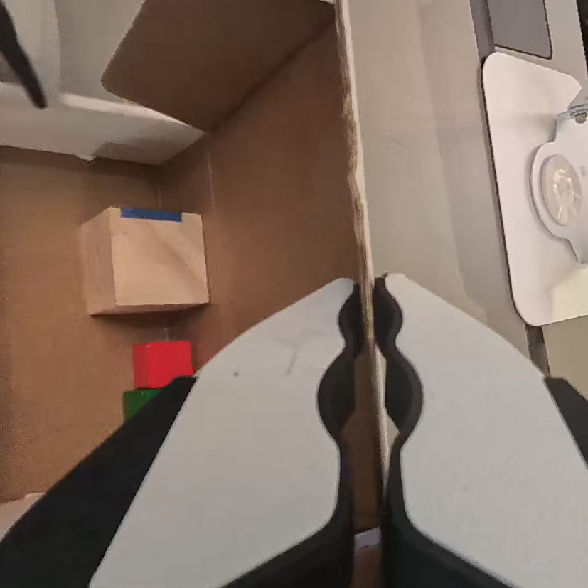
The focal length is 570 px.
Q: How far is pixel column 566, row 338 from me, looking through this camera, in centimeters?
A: 47.9
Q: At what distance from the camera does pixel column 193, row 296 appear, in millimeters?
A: 249
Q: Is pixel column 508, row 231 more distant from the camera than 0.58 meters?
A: nope
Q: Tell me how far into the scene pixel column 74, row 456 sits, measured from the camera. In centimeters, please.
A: 25.4
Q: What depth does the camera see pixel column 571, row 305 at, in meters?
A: 0.483
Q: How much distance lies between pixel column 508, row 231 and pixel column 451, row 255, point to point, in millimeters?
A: 72
